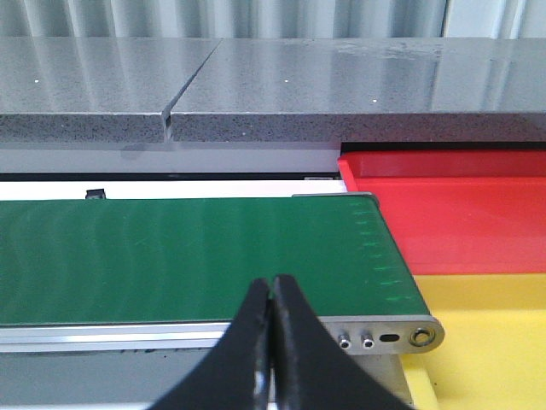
how far left-right is the yellow plastic tray at (488, 365) relative to the hand
Use centimeters. Positive means right.
=> 15.2
Identify whether the red tray at (463, 211) is left or right of the gripper in the image.
=> right
Would you say the green conveyor belt at (97, 260) is less than 50 cm from the gripper's fingertips? Return a boolean.
=> True
What forward distance along the approach axis separates the fingertips from the yellow plastic tray at (488, 365) (centimeters)?
=> 14.5
By how much should the gripper move forward to bring its tips level with the red tray at (463, 211) (centimeters)?
=> 35.5
Which direction, up or down in its own view, must the hand go to point right at the yellow plastic tray at (488, 365)?
=> down
